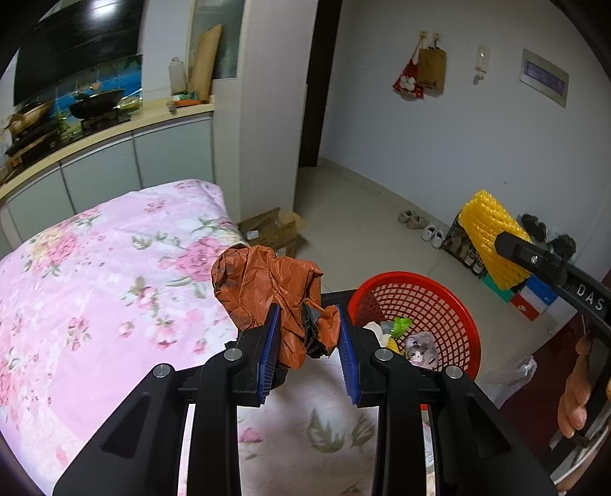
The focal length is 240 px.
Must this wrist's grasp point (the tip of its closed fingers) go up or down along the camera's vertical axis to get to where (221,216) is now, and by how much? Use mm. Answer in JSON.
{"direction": "up", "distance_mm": 97}

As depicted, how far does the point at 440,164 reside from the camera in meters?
1.503

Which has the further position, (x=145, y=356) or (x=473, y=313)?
(x=473, y=313)

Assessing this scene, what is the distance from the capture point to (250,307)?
11.3cm

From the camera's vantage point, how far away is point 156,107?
2.995ft

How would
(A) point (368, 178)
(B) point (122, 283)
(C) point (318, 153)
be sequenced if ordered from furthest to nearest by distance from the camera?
(C) point (318, 153) > (A) point (368, 178) > (B) point (122, 283)

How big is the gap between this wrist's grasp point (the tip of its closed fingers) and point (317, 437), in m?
0.119

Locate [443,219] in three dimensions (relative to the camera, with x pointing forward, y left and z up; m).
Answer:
(1.678, -1.131, 0.277)

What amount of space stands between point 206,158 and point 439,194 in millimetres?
1664

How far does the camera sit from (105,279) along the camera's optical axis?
229 millimetres

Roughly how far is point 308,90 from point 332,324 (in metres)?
2.249

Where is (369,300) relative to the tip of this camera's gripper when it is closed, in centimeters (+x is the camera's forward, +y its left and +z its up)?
(20.1, -9.4, -3.4)

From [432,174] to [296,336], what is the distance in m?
1.916

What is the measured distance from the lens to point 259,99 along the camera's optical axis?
0.750m

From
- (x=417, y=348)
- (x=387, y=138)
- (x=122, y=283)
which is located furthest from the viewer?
(x=387, y=138)

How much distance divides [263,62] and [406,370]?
3.163ft

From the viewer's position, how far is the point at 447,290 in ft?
1.036

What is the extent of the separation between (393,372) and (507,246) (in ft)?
0.453

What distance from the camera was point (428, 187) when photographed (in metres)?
1.669

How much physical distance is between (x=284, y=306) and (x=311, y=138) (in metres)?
2.368

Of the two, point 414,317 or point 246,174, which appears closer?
point 414,317

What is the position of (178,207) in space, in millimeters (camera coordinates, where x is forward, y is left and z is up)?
(370, 224, 82)

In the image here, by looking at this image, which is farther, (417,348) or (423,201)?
(423,201)

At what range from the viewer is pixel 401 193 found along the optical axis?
1.890 m

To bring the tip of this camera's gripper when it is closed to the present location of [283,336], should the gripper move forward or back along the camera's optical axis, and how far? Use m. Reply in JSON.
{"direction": "back", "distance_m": 0.026}

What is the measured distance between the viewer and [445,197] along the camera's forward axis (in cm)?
159.0

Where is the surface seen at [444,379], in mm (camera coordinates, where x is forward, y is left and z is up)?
(59, -46, -41)
